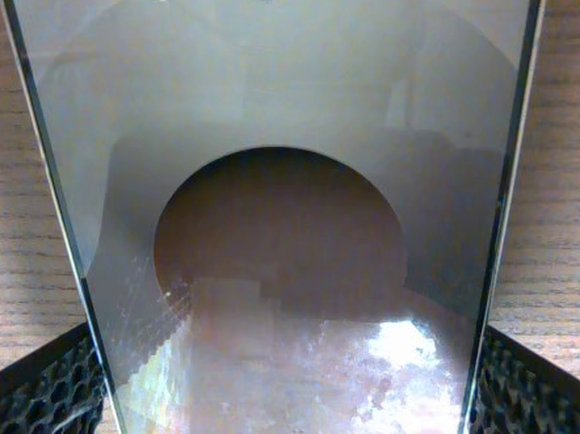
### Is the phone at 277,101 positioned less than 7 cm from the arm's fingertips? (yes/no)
Yes.

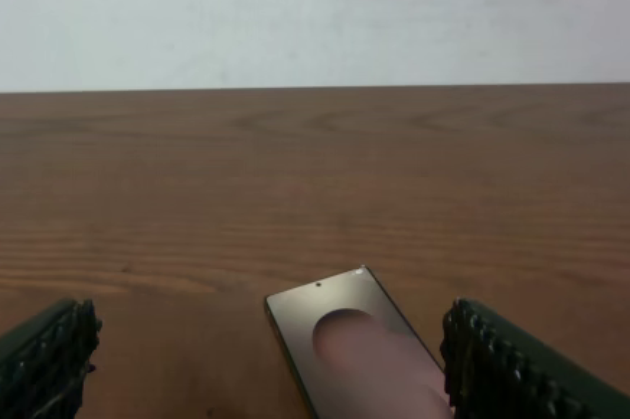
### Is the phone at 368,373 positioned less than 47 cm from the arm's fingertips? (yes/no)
Yes.

